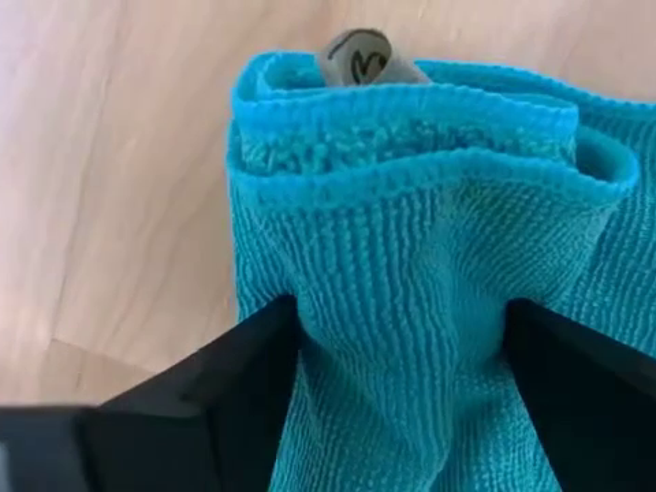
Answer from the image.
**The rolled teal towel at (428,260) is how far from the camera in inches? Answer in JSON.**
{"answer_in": 3.3}

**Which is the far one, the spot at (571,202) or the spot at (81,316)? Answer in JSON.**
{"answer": "spot at (81,316)"}

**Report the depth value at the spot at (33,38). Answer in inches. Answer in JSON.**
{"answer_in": 3.9}

